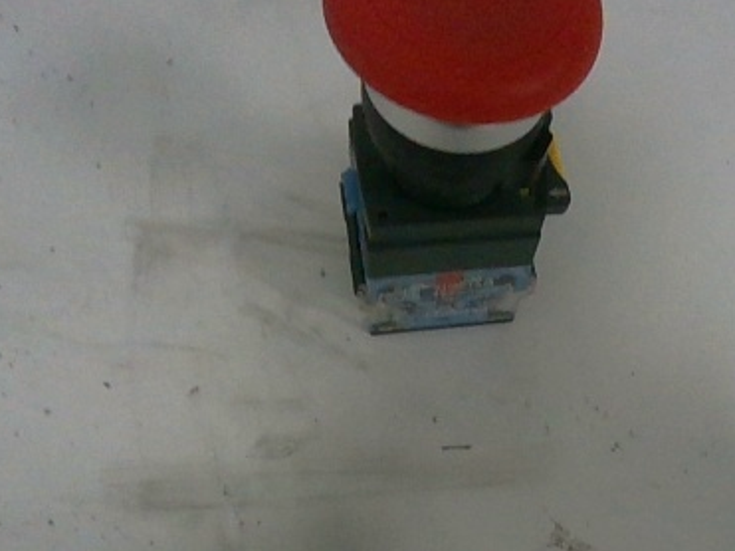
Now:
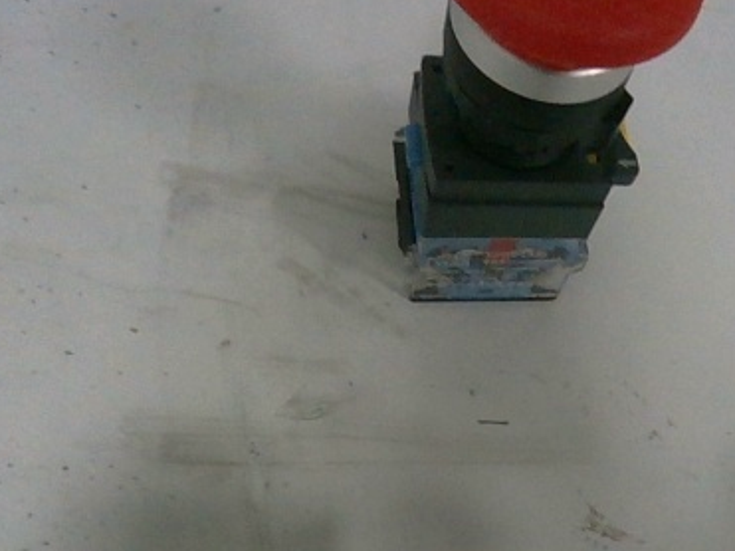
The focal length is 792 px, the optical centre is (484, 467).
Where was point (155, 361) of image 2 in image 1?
[129, 413]
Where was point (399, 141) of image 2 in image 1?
[343, 185]
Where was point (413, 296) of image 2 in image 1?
[372, 329]
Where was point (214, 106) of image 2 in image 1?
[172, 158]
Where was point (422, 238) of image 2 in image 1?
[370, 279]
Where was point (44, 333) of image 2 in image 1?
[23, 395]
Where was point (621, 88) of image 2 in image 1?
[537, 127]
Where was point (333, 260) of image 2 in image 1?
[294, 300]
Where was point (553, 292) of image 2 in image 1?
[509, 314]
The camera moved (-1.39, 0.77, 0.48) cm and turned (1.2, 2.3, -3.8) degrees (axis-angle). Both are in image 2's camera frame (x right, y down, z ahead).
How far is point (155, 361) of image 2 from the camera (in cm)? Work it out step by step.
In image 1: (129, 413)
Lens distortion: small
With the camera's turn undone = (129, 413) rotated by (-1.2, -2.3, 3.8) degrees = (95, 404)
Parallax in x = 95 - 155 = -60 px
Pixels from centre = 95 - 484 = -389 px
Depth = (focal length · move right - pixels from centre · move ahead) / parallax = (792 · (-1.39) - (-389) · 0.48) / (-60) = (-1100.88 - (-186.72)) / (-60) = -914.16 / (-60) = 15.2 cm
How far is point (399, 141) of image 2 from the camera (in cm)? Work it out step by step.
In image 1: (343, 185)
Lens distortion: small
With the camera's turn undone = (343, 185) rotated by (-1.2, -2.3, 3.8) degrees = (330, 192)
Parallax in x = 330 - 399 = -69 px
Pixels from centre = 330 - 484 = -154 px
Depth = (focal length · move right - pixels from centre · move ahead) / parallax = (792 · (-1.39) - (-154) · 0.48) / (-69) = (-1100.88 - (-73.92)) / (-69) = -1026.96 / (-69) = 14.9 cm
